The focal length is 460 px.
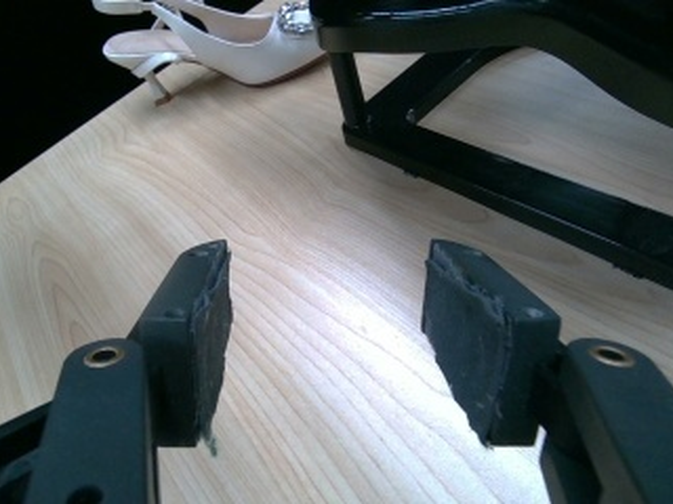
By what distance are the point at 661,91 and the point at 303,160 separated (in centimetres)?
22.4

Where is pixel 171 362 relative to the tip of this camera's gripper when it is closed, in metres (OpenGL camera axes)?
(-0.021, -0.010, 0.049)

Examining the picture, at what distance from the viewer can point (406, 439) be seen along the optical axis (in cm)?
20.0

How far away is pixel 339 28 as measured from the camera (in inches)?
8.93

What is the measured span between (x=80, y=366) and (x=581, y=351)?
7.2 cm

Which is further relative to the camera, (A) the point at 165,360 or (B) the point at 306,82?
(B) the point at 306,82

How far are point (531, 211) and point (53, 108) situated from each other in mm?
640

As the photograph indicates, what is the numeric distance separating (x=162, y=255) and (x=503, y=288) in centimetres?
27.8

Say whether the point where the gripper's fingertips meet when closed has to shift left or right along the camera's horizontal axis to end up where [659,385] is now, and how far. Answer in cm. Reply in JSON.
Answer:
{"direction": "right", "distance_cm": 4.6}

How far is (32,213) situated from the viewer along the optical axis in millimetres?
394

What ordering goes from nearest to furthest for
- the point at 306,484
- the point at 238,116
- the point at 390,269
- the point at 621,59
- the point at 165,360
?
the point at 165,360, the point at 621,59, the point at 306,484, the point at 390,269, the point at 238,116

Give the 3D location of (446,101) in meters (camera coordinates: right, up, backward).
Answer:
(0.078, 0.108, -0.335)

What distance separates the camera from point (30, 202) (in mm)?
405

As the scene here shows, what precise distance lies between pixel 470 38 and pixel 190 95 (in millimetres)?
326

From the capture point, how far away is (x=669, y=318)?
0.207m

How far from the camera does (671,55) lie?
14.6cm

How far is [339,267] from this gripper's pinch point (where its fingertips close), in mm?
154

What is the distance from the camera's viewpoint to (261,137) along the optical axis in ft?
1.212

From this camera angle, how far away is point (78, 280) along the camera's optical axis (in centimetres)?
31.9

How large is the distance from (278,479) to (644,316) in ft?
0.573

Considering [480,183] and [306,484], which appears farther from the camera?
[480,183]

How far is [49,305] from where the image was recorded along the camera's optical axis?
0.311 m

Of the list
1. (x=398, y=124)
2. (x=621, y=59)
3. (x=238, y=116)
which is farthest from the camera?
(x=238, y=116)

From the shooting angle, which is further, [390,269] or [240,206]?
[240,206]

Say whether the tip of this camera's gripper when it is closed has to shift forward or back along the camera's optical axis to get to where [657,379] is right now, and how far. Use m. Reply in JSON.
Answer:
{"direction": "back", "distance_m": 0.046}

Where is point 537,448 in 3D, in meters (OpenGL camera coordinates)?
(0.078, -0.077, -0.187)

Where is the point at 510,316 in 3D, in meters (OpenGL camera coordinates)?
(0.026, -0.010, -0.073)
